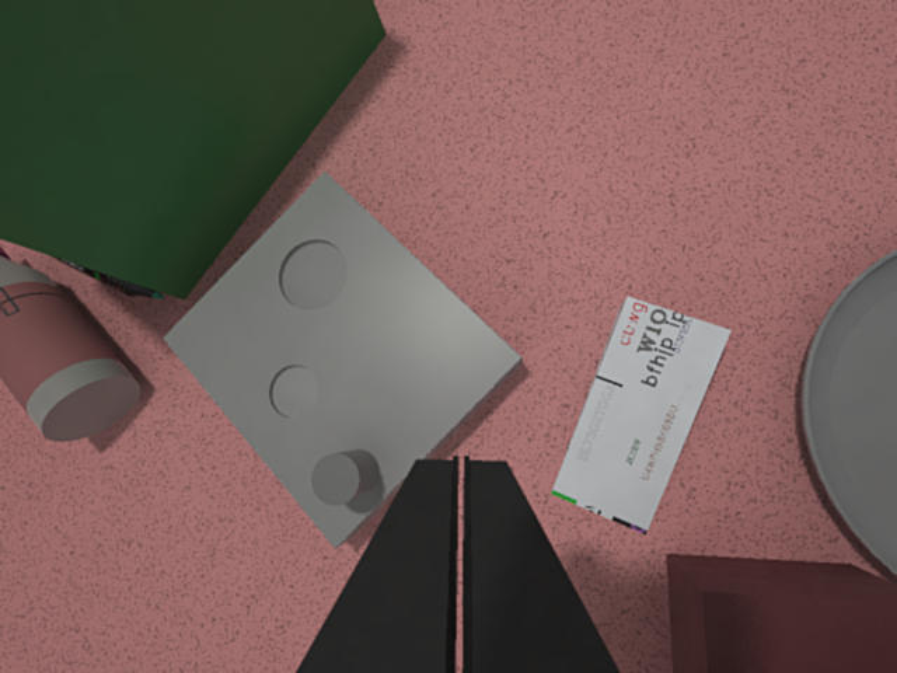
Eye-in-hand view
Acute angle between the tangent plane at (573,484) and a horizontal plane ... 12°
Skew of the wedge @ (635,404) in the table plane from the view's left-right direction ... 68°
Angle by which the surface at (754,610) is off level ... 0°
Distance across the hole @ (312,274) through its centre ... 0.040 m
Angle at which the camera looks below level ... 76°
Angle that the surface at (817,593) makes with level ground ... 88°
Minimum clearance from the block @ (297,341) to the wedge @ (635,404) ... 0.037 m
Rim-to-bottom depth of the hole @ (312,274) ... 0.004 m
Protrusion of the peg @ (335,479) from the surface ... 0.029 m
